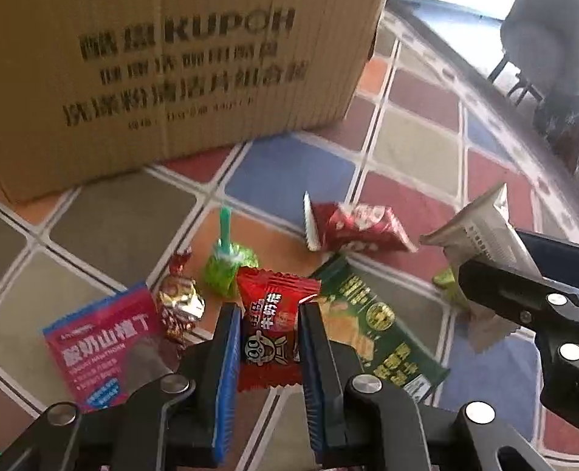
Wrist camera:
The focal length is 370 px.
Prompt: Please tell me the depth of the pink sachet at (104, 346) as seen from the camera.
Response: The depth is 14.0 centimeters.

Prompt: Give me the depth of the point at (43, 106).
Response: 13.6 centimeters or so.

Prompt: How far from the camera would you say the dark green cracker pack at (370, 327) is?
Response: 17.2 centimeters from the camera.

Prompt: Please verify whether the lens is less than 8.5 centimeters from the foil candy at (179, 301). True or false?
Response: False

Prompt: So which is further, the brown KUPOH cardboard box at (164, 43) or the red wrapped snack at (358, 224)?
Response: The red wrapped snack is further away.

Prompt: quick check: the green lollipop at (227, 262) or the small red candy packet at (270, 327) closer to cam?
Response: The small red candy packet is closer to the camera.

